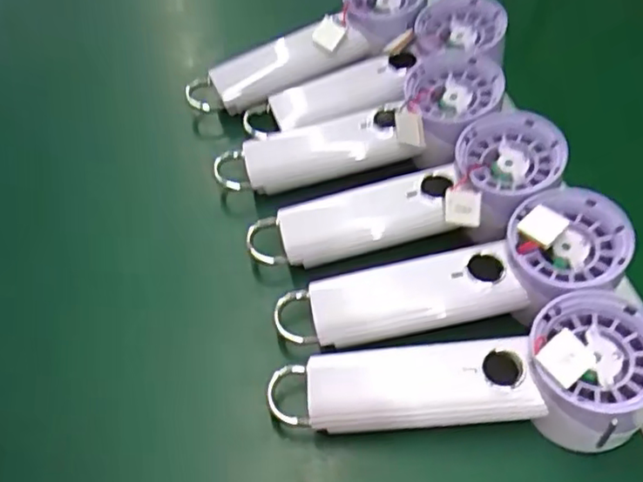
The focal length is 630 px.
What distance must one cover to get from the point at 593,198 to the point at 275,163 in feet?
0.661

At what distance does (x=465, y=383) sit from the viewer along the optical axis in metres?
0.317

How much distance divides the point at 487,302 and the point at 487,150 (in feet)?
0.317

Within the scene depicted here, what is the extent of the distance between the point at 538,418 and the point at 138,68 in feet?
3.220

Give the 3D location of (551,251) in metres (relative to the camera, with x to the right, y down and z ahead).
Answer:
(0.123, 0.006, 0.339)

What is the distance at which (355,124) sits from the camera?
428 millimetres

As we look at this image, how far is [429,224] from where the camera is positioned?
1.269ft

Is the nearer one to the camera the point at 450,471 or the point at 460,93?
the point at 450,471

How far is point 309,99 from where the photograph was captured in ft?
1.491

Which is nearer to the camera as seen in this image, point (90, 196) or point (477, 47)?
point (477, 47)

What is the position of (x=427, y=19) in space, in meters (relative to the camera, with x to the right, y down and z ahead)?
(0.075, -0.156, 0.445)

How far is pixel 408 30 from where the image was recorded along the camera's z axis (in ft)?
1.464

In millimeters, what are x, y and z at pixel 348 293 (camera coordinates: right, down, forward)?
(16, 31, 367)

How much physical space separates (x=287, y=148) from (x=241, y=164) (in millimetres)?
35

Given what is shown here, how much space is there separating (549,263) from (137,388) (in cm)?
98.9

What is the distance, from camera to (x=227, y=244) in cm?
95.2

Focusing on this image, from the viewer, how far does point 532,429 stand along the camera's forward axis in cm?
32.4

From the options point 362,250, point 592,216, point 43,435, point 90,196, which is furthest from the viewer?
point 90,196

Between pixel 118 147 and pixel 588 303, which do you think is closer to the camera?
pixel 588 303

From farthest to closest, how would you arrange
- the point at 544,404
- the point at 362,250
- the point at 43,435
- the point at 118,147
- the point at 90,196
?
the point at 90,196
the point at 118,147
the point at 43,435
the point at 362,250
the point at 544,404

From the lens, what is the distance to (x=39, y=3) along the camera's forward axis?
54.62 inches

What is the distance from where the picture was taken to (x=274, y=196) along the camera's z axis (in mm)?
436
